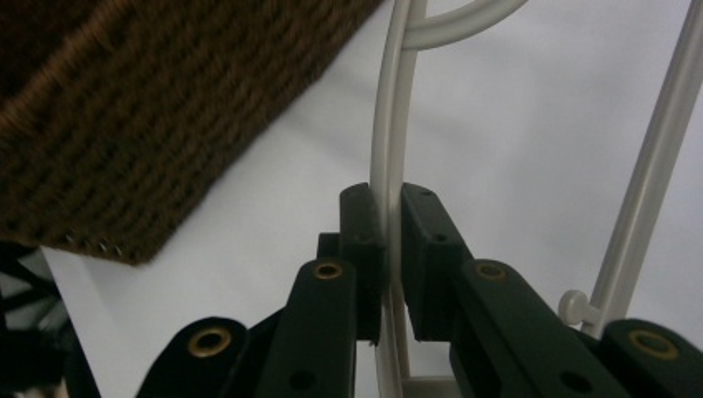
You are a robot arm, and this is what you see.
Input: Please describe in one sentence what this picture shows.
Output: The picture shows a black two-jawed gripper closed around part of a white frame above a white surface, with a brown woven object at the upper left.
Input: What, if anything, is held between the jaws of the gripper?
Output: The gripper is holding a thin white bar that is part of a white frame.
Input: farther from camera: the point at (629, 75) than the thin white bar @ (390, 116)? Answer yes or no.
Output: yes
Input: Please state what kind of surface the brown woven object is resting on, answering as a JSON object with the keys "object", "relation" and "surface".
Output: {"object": "brown woven object", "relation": "on", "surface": "white surface"}
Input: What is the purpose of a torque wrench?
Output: A torque wrench is used to tighten a fastener, such as a bolt or nut, to a specified torque.
